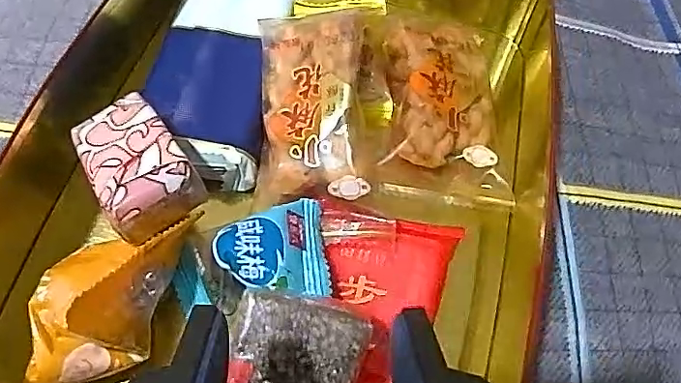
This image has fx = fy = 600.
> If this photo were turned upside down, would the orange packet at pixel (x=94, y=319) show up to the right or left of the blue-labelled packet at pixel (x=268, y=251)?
Right
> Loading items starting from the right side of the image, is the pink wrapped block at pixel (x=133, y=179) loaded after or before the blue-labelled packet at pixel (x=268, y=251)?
After
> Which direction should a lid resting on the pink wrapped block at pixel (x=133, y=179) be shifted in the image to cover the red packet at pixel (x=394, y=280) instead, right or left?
Right
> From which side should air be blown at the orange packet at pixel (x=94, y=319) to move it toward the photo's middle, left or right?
Left
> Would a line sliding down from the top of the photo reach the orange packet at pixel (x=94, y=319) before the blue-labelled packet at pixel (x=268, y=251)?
No
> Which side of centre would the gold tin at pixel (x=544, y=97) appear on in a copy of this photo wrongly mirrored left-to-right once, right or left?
Left
